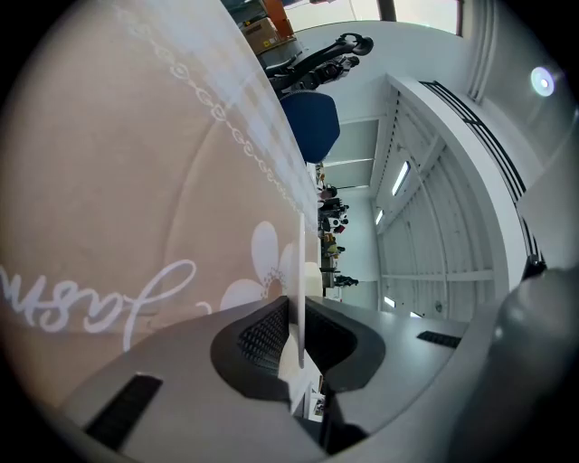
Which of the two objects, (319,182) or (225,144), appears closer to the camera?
(225,144)

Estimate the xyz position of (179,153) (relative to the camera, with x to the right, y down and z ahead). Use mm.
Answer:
(-70, -49, 65)

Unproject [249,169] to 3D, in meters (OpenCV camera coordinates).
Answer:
(-0.045, -0.067, 0.137)

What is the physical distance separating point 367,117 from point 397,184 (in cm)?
193.6

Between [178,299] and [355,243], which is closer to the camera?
[178,299]

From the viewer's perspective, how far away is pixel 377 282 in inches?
177.81

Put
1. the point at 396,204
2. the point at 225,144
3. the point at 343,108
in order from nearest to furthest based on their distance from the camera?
the point at 225,144 → the point at 343,108 → the point at 396,204

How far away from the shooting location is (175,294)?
0.194ft

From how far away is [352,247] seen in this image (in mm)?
4987

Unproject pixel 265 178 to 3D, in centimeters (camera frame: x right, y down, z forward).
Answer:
(-3.3, -6.8, 16.9)

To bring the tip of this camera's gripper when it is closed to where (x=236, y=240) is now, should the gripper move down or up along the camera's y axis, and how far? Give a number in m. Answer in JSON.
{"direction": "up", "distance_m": 0.045}

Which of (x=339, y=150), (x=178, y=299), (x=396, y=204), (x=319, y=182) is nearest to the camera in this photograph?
(x=178, y=299)

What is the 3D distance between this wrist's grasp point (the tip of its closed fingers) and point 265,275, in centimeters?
5.5

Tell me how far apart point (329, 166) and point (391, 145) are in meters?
2.164

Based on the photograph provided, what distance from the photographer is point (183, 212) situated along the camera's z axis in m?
0.070

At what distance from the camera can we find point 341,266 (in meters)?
5.014

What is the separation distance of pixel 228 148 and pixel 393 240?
5245 mm

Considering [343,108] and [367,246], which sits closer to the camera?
[343,108]

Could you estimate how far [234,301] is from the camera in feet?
0.334

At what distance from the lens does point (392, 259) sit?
407.9cm

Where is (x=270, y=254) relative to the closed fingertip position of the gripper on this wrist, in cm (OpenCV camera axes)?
(-3.3, -2.4, 5.5)

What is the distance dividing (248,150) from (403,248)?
180.26 inches

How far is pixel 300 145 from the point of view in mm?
775

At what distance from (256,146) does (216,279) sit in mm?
155

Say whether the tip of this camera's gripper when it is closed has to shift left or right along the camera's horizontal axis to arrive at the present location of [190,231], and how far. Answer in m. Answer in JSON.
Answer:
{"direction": "left", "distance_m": 0.071}

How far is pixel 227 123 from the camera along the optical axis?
0.338ft

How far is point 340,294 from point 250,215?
18.617 ft
